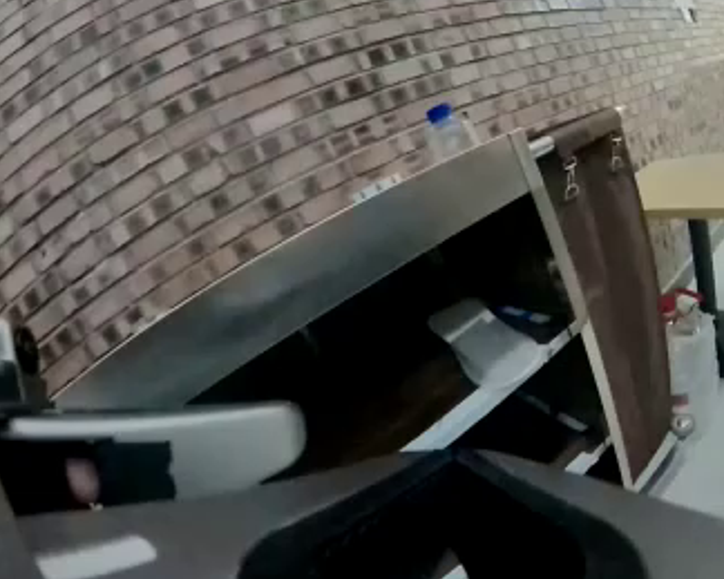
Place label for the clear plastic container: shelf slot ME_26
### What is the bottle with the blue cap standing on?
the metal top of the cabinet

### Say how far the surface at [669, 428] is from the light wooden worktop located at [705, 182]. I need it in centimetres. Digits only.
74.5

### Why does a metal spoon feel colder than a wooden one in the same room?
Metal conducts heat away from your hand faster than wood does.

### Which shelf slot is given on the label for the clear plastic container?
ME_26

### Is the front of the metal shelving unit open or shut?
open

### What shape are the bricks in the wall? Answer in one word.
rectangular

